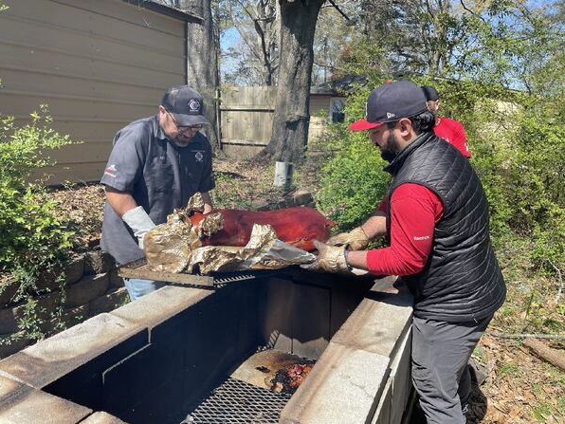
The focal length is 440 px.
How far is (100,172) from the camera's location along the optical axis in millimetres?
6844

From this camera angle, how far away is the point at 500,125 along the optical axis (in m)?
6.55

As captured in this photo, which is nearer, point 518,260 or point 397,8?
point 518,260

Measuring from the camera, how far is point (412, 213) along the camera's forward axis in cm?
220

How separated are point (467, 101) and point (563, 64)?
1729 mm

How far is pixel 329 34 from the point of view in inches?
1120

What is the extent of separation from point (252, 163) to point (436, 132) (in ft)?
20.1

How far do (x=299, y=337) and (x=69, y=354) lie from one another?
190 centimetres

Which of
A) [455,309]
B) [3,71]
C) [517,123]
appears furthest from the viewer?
[517,123]

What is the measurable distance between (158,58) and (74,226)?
418 cm

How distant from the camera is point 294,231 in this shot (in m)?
3.01

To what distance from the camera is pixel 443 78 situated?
6.77 m

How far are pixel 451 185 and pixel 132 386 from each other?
1.99 metres

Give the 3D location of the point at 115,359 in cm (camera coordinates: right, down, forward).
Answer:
(-84, 74, 221)

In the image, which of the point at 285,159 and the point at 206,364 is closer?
the point at 206,364

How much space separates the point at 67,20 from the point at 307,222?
16.8 feet

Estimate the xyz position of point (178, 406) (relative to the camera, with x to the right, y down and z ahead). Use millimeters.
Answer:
(-665, 1245, 2830)

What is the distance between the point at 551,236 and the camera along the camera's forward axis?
5.89 meters

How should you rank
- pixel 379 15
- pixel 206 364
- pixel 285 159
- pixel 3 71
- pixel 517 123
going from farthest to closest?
1. pixel 379 15
2. pixel 285 159
3. pixel 517 123
4. pixel 3 71
5. pixel 206 364

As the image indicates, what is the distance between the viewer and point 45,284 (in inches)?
144

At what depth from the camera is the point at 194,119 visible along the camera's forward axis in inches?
121

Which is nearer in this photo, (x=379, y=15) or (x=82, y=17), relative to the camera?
(x=82, y=17)

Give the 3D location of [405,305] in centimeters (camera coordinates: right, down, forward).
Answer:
(75, 57, 270)
